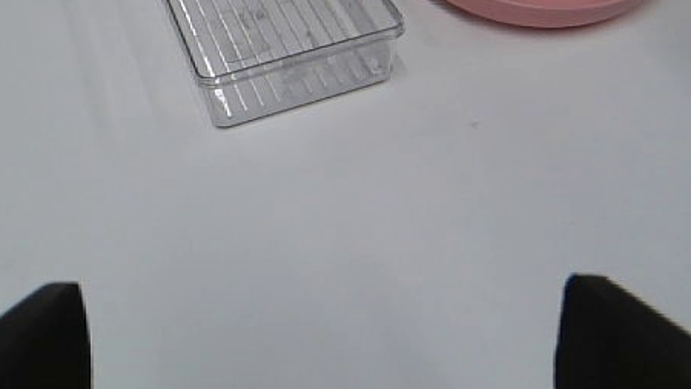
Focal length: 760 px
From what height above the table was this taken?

35.6 cm.

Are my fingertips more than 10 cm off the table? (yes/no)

Yes.

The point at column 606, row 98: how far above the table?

0.0 cm.

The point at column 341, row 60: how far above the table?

3.0 cm.

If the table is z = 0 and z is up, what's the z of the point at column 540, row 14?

2.0 cm.

